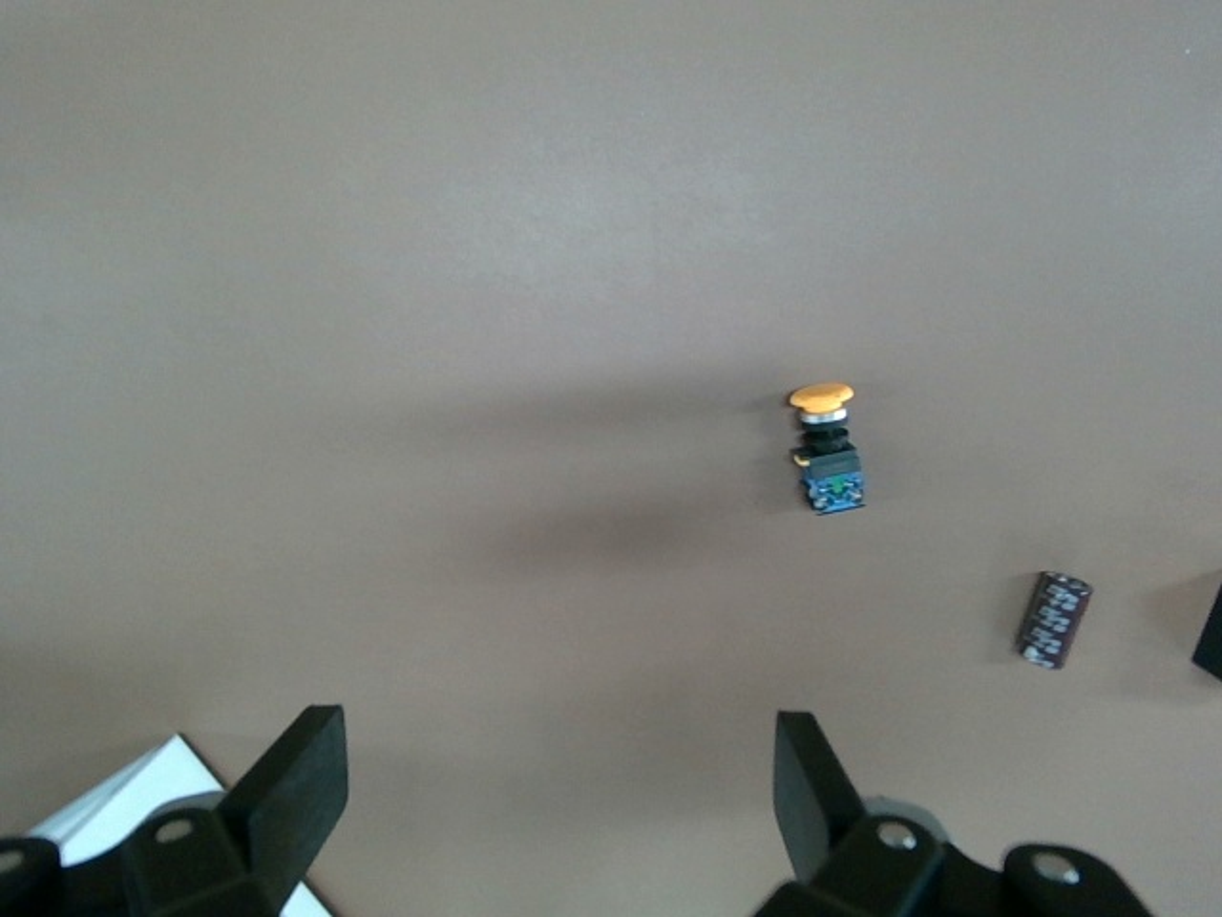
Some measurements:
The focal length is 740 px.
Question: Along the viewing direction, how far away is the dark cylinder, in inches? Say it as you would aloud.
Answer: twenty inches

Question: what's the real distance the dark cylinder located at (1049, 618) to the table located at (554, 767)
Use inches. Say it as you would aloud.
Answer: fourteen inches

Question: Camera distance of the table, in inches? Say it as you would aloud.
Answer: twenty-two inches

